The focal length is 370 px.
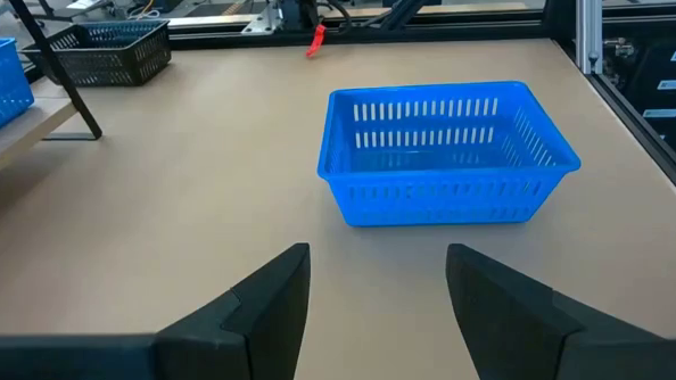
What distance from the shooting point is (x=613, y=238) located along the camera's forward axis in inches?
10.16

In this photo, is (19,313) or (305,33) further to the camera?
(305,33)

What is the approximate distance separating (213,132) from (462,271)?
373 mm

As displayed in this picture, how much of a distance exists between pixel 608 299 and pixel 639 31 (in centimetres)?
47.6

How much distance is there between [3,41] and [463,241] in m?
0.46

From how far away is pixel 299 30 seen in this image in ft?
1.95

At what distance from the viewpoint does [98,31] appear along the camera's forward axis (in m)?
0.59

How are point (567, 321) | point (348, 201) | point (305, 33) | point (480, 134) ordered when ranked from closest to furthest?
point (567, 321) → point (348, 201) → point (480, 134) → point (305, 33)

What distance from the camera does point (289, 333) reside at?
8.1 centimetres

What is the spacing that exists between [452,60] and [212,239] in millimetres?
405

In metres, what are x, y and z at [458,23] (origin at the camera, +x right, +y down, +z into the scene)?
(0.185, -0.256, 0.562)

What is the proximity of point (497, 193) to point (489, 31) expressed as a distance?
1.306 feet

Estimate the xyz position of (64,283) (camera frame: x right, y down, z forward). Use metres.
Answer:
(-0.194, 0.067, 0.263)

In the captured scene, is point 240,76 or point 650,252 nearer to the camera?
point 650,252

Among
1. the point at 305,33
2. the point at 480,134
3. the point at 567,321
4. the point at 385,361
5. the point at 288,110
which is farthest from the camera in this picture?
the point at 305,33

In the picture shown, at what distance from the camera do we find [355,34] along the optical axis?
57.2 cm

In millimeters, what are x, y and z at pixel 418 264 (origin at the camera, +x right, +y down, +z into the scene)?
(56, 52, 255)

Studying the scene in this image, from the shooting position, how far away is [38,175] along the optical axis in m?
0.37

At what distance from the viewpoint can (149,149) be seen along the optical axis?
39.7 centimetres

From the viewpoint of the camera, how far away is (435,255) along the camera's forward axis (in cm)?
25.9

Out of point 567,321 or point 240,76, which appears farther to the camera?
point 240,76

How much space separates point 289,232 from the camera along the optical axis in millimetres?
287

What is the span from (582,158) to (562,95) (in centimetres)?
12.2
